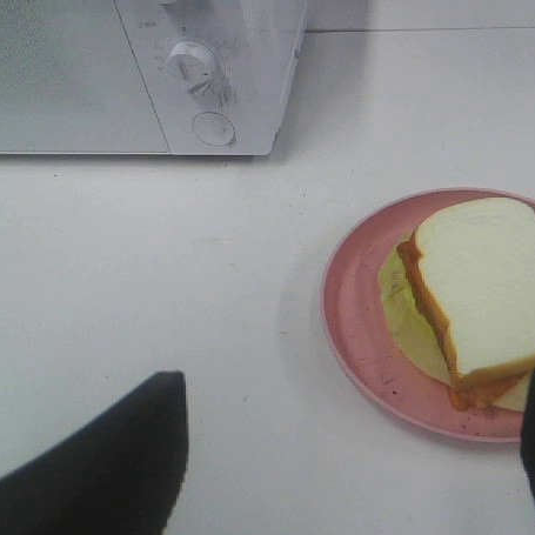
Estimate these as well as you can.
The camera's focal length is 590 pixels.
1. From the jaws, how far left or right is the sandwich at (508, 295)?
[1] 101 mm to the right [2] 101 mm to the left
1
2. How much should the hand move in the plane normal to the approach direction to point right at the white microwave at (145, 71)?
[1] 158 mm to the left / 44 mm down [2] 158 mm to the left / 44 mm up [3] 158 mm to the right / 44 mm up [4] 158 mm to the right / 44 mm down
2
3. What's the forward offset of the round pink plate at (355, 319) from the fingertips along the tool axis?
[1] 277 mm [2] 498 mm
1
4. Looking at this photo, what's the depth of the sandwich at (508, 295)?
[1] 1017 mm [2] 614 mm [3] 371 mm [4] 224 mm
3
